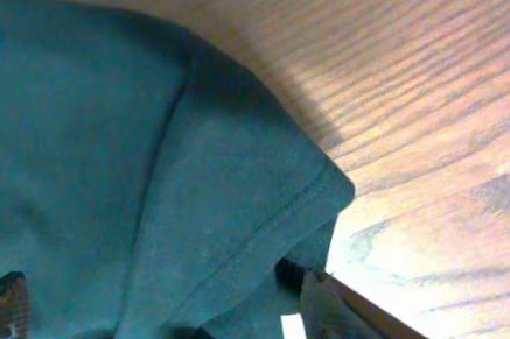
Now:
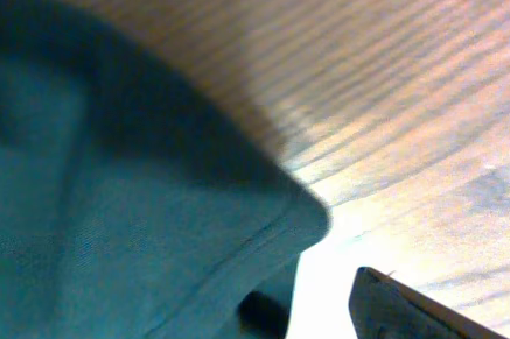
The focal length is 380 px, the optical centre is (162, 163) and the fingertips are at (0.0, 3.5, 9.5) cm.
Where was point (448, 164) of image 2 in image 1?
[462, 167]
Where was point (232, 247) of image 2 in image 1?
[276, 207]
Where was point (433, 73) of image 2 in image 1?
[447, 89]
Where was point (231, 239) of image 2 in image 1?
[276, 201]
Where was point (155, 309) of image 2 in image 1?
[209, 259]
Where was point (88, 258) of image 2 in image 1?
[166, 202]
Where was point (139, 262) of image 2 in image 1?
[202, 214]
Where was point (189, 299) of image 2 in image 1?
[236, 257]
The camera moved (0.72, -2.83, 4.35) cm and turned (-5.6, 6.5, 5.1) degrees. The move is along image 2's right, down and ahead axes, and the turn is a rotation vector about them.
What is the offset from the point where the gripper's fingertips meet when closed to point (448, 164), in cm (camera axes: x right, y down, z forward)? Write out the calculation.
Match in image 1: (462, 167)
Lens distortion: small
Without the rotation = (462, 167) rotated by (5.6, -6.5, -5.1) degrees = (397, 108)
Parallax in y = 108 − 164 = -56 px
Pixels from centre = 108 − 163 = -55 px
Depth = (focal length × move down − pixels from centre × move ahead) / parallax = (380 × (-2.83) − (-55) × 4.35) / (-56) = (-1075.4 − (-239.25)) / (-56) = -836.15 / (-56) = 14.9 cm
Right of the camera ≈ 11.4 cm
Down from the camera ≈ 0.0 cm
From the fingertips = (right, down, depth) − fingertips = (11.4, 0.0, 14.9) − (0.0, 3.5, 9.5) = (11.4, -3.5, 5.4) cm
Between the fingers? no
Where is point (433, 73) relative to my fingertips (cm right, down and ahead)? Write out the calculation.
Match in image 1: (447, 89)
Lens distortion: small
Without the rotation = (447, 89) rotated by (5.6, -6.5, -5.1) degrees = (382, 34)
Parallax in x = 382 − 433 = -51 px
Pixels from centre = 382 − 162 = 220 px
Depth = (focal length × move right − pixels from centre × move ahead) / parallax = (380 × 0.72 − 220 × 4.35) / (-51) = (273.6 − 957) / (-51) = -683.4 / (-51) = 13.4 cm
Right of the camera = (x − centre x) × depth / focal length = (433 − 162) × 13.4 / 380 = 9.6 cm
Down from the camera = (y − centre y) × depth / focal length = (73 − 163) × 13.4 / 380 = -3.2 cm
From the fingertips = (right, down, depth) − fingertips = (9.6, -3.2, 13.4) − (0.0, 3.5, 9.5) = (9.6, -6.7, 3.9) cm
Between the fingers? no
